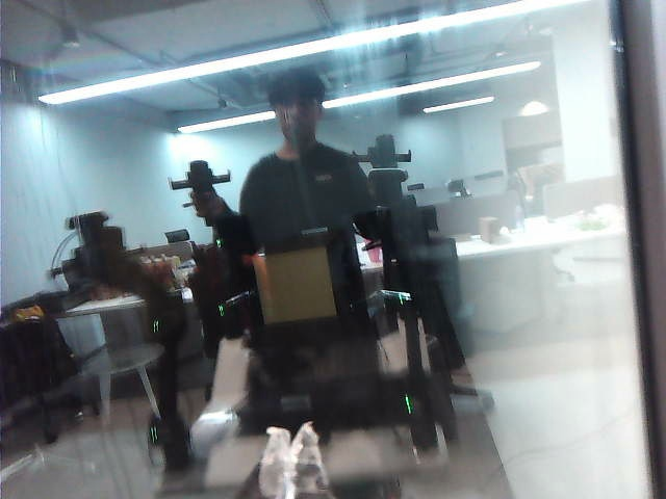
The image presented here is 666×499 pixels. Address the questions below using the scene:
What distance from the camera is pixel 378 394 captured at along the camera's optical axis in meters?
1.352

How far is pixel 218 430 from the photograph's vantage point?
1356 mm

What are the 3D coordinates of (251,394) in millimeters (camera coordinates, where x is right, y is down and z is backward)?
(-275, 461, -1487)

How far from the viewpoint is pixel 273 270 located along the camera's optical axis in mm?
1788

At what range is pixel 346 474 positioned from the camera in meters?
1.074

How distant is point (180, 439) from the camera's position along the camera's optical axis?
46.52 inches

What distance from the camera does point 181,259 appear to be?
4.277m

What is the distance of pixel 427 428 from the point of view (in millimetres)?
1173

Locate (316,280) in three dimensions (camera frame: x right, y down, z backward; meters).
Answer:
(-0.084, 0.123, -1.789)

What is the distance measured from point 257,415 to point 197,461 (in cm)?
19.6

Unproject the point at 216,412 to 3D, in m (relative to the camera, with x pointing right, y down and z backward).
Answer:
(-0.378, 0.510, -1.472)

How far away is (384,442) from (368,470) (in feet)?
0.384

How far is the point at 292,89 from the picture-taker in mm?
1759

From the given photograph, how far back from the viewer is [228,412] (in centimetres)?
145.8
